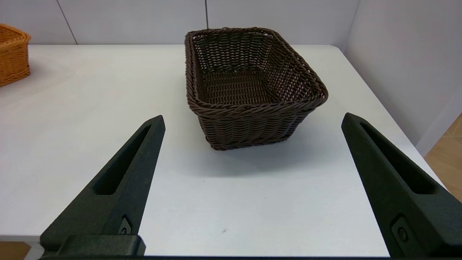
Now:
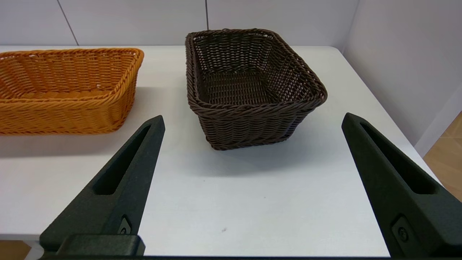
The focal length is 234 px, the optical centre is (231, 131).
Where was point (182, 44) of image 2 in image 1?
[181, 43]
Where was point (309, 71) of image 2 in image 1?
[309, 70]
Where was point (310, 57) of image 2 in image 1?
[310, 56]
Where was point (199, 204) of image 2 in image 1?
[198, 205]
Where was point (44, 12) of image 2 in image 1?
[43, 11]
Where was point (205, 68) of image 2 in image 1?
[204, 67]
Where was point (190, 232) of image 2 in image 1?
[189, 233]
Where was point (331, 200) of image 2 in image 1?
[332, 201]
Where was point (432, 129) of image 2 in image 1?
[434, 129]
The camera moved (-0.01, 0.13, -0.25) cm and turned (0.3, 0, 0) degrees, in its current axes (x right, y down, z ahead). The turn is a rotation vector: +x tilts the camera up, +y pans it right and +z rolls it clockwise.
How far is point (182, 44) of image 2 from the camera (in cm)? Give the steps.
Match in image 1: (181, 43)
Lens distortion: small
Corrected for the turn = (181, 43) rotated by (-0.3, 0, 0) degrees = (181, 44)
Disparity in x = 181 - 182 = -1 px, too small to triangulate
Depth ≈ 69.0 cm
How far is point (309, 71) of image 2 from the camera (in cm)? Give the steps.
Match in image 1: (309, 70)
Lens distortion: small
Corrected for the turn = (309, 70) rotated by (-0.3, 0, 0) degrees = (309, 71)
Disparity in x = 309 - 309 = 0 px, too small to triangulate
Depth ≈ 35.9 cm
